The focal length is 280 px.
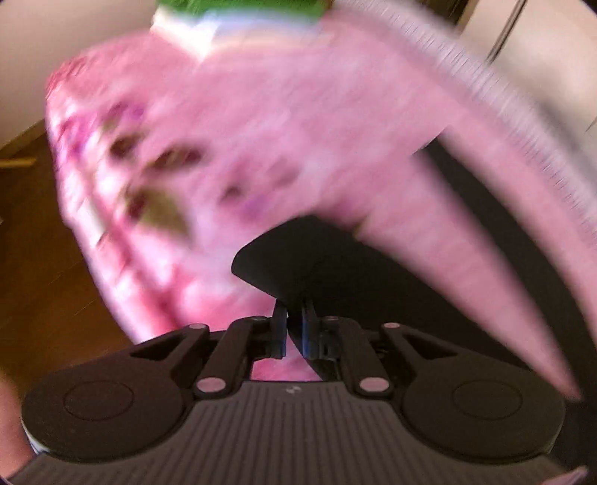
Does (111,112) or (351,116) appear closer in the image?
(111,112)

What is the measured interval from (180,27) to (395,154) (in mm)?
440

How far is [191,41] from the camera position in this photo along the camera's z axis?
36.8 centimetres

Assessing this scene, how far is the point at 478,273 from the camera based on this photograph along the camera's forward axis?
0.260m

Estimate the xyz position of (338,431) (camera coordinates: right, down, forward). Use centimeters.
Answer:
(0.9, 3.9, 4.5)

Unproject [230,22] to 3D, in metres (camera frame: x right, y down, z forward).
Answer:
(-0.107, -0.354, 0.349)

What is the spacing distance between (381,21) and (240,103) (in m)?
0.754

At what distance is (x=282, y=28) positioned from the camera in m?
0.426

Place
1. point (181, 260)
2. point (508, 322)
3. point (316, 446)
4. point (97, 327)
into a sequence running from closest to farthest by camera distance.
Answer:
1. point (316, 446)
2. point (181, 260)
3. point (508, 322)
4. point (97, 327)

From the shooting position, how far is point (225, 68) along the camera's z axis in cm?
34.3

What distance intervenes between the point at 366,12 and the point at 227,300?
1.007 metres

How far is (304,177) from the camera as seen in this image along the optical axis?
0.263 m

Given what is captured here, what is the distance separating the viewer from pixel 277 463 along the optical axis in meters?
0.037

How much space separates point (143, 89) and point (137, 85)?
16 mm

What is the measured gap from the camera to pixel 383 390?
0.057 meters

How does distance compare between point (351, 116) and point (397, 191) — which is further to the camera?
point (351, 116)

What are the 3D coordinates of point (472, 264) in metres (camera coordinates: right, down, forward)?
(0.197, 0.031, 0.264)

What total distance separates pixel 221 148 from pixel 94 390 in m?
0.244

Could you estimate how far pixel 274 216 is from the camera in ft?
0.755

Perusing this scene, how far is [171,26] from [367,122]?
410 millimetres

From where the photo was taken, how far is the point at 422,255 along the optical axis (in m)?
0.251

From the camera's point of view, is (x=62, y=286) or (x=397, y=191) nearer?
(x=397, y=191)

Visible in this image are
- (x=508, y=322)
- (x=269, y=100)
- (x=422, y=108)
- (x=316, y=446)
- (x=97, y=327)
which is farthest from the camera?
(x=97, y=327)
